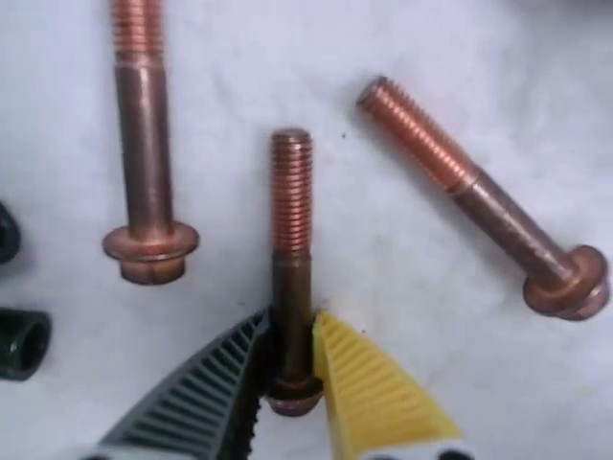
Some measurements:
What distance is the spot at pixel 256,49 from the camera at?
About 8.6 centimeters

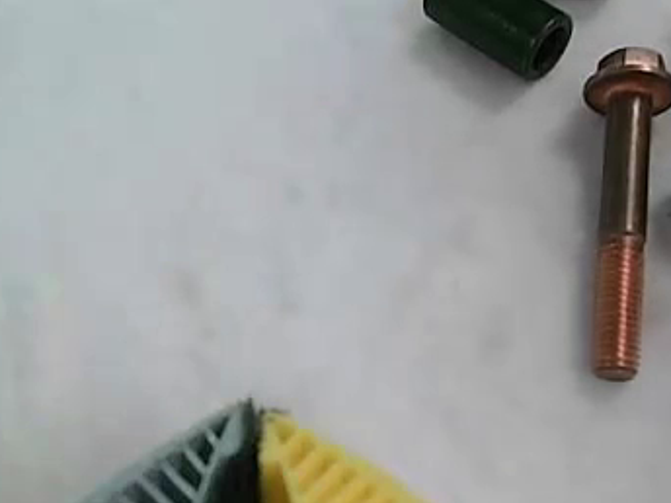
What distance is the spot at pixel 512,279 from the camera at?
About 19.2 centimeters

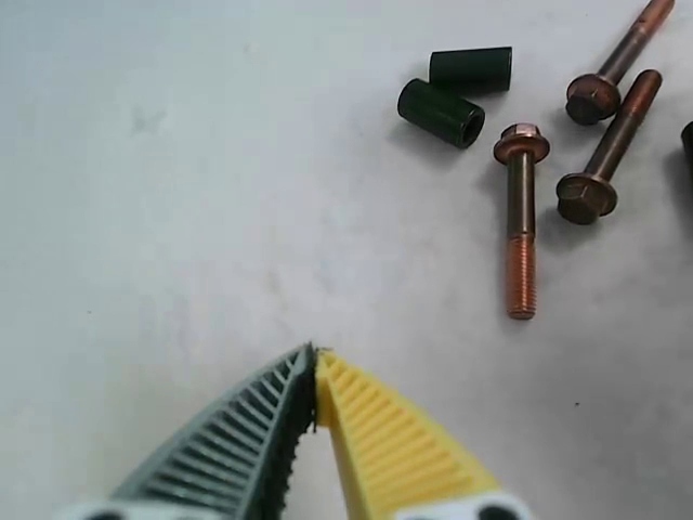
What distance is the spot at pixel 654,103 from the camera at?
About 18.4 centimeters

